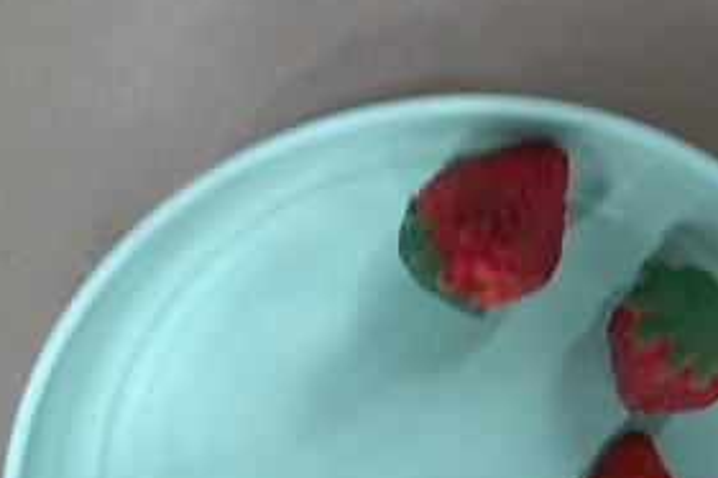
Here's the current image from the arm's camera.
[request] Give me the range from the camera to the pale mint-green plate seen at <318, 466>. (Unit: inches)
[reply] I'd estimate 9.1 inches.
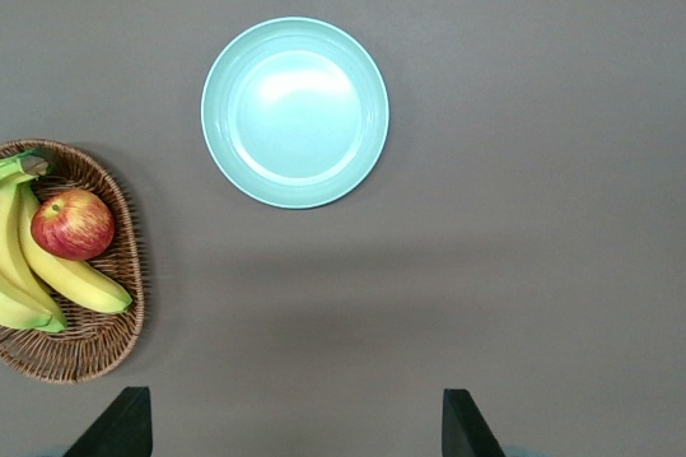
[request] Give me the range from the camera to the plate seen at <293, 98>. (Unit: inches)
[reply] I'd estimate 21.0 inches.
